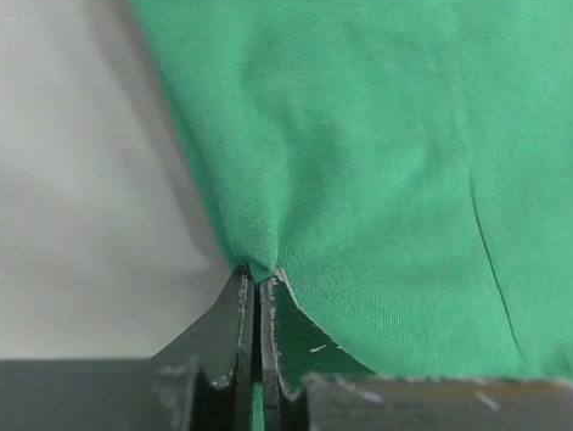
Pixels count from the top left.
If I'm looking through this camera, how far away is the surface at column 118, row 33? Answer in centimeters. I'd estimate 12.1 cm.
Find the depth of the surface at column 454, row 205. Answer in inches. Looks like 6.5 in.
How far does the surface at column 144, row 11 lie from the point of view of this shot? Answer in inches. It's 4.8 in away.
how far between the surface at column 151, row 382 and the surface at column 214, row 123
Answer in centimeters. approx 10.5 cm
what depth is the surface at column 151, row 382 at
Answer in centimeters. 3.3 cm.
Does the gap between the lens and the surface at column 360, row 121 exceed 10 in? No
